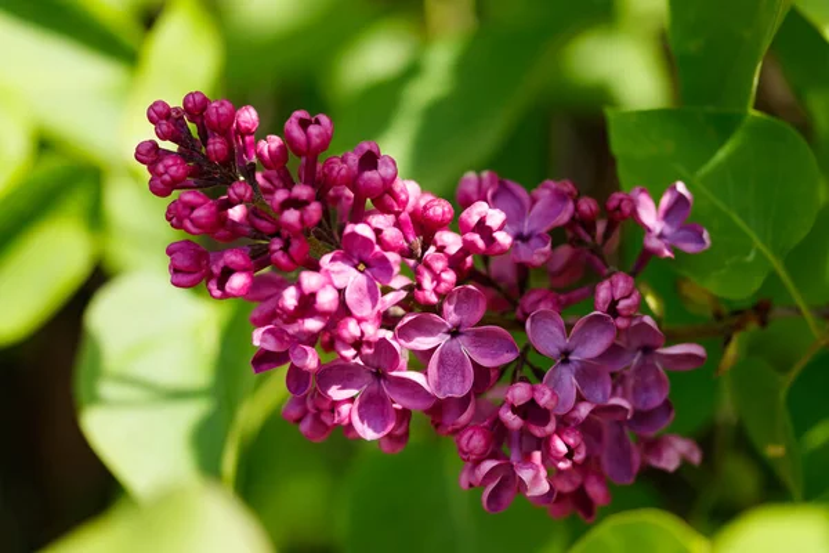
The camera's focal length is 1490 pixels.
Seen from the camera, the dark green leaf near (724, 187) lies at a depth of 23.0 centimetres.
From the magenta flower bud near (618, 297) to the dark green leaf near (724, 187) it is 3.1 centimetres.
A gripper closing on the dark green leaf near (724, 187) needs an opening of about 2.7 centimetres.
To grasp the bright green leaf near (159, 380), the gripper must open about 3.9 centimetres.
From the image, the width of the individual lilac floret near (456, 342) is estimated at 1.7 centimetres.
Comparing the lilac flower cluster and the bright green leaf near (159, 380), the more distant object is the bright green leaf.
